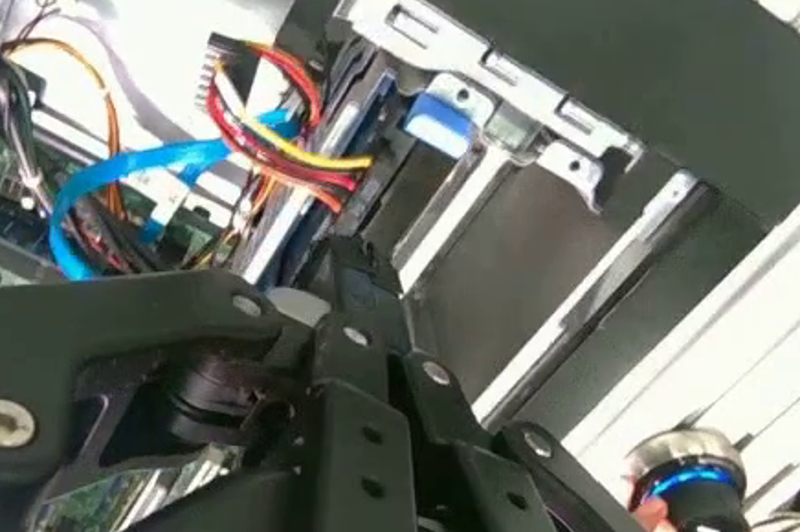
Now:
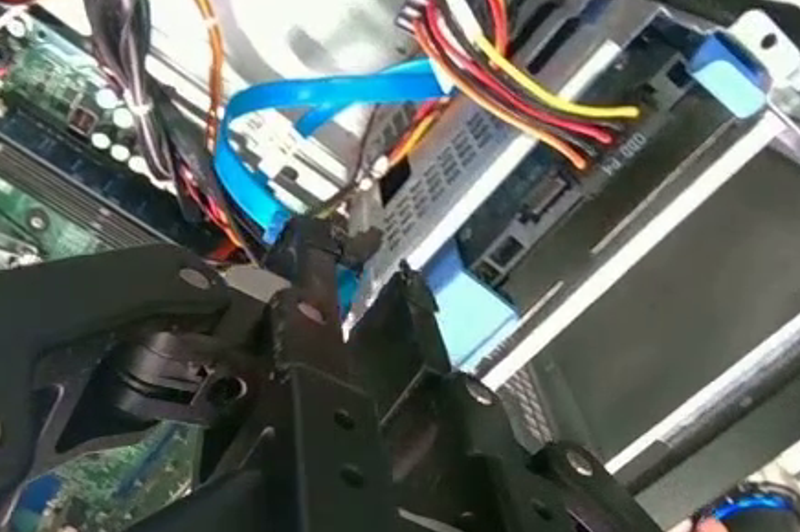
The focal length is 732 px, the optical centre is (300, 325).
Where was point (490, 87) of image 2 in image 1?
[259, 153]
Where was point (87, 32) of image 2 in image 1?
hidden
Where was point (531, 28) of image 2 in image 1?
[341, 80]
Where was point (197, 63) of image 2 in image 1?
[104, 126]
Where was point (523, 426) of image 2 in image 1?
hidden
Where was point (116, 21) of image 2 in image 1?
out of view
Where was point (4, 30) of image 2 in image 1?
out of view
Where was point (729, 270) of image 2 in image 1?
[545, 272]
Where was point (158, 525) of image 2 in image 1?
on the gripper
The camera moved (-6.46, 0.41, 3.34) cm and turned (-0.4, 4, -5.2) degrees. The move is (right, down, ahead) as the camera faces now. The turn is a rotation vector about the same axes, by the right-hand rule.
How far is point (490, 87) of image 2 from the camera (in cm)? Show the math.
Same point in image 1: (259, 153)
Lens distortion: small
With the camera's turn undone = (259, 153) rotated by (0.4, -4, 5.2) degrees = (224, 141)
Disparity in x = 224 − 490 = -266 px
Pixels from centre = 224 − 300 = -76 px
Depth = (focal length × move right − pixels from centre × move ahead) ÷ disparity = (732 × (-6.46) − (-76) × 3.34) ÷ (-266) = (-4728.72 − (-253.84)) ÷ (-266) = -4474.88 ÷ (-266) = 16.8 cm
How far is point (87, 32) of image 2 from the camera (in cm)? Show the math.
Same point in image 1: hidden, so can't triangulate
Depth by eye ≈ 29.4 cm
